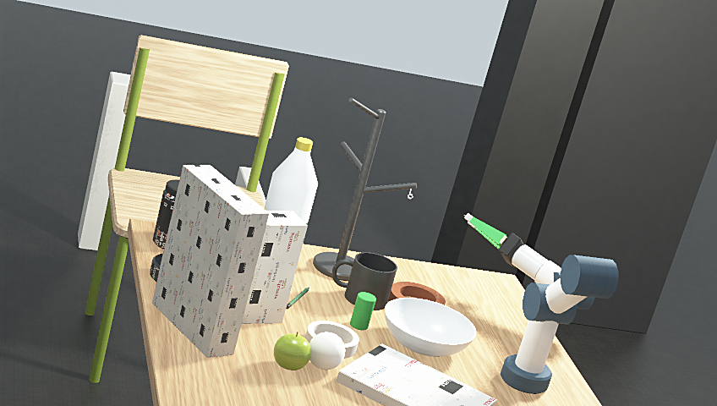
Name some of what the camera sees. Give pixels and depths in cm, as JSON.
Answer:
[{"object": "cylinder", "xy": [363, 310], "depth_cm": 277.3}, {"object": "bowl", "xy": [429, 326], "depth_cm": 285.0}]

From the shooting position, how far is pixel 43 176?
5094 mm

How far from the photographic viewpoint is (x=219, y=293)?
2498mm

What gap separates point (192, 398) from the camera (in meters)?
2.397

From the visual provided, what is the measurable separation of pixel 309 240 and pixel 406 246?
0.392 m

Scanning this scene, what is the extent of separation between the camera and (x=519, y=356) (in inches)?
107.56

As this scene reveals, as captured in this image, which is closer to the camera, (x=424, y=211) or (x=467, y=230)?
(x=467, y=230)

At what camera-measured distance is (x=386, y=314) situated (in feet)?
9.040

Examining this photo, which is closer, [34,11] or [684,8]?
[684,8]

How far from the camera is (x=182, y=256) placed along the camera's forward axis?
2.587 m

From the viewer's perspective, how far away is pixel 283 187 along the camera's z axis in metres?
2.746

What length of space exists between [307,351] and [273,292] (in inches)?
7.12

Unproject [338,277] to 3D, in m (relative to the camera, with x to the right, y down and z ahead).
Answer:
(-0.040, 0.150, 2.973)

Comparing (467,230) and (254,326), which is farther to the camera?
(467,230)

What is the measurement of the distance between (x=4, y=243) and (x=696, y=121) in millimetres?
2271

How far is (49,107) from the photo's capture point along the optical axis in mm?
5729

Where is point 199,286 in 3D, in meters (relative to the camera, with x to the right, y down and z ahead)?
(-0.277, 0.145, 2.547)

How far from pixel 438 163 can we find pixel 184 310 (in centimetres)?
378.7
